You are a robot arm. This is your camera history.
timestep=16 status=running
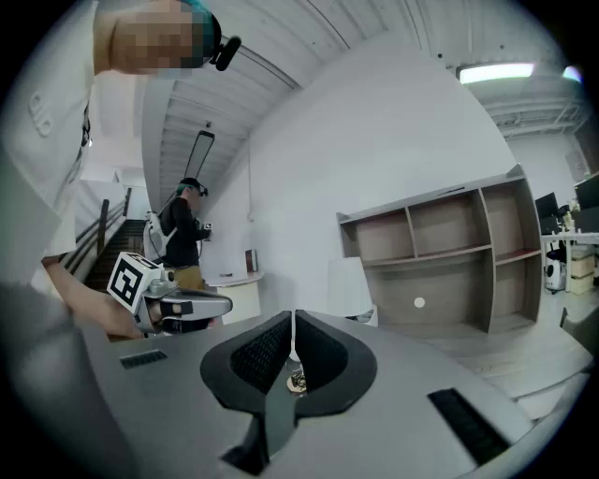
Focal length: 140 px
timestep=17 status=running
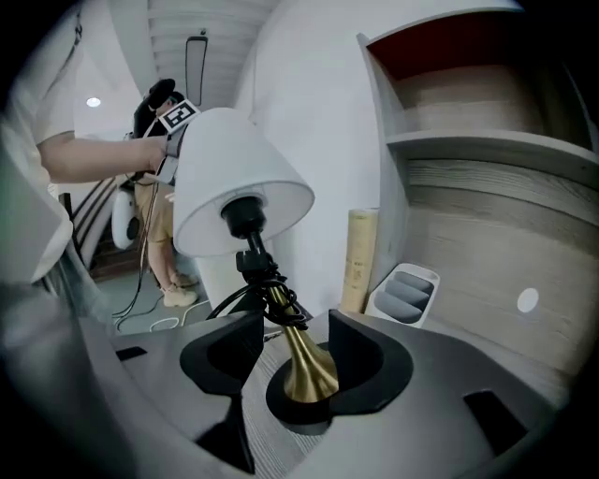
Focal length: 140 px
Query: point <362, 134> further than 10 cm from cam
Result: Yep.
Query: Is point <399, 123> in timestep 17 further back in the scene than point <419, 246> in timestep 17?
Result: Nope.
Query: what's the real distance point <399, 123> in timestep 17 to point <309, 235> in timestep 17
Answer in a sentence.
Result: Going straight from point <399, 123> in timestep 17 to point <309, 235> in timestep 17 covers 48.2 cm.
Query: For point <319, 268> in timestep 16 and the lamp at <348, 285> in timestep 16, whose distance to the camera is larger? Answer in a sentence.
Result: Of the two, point <319, 268> in timestep 16 and the lamp at <348, 285> in timestep 16, the farther is point <319, 268> in timestep 16.
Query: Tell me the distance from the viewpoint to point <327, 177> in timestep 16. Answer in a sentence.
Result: Along the camera's viewing axis, point <327, 177> in timestep 16 is 90.6 cm out.
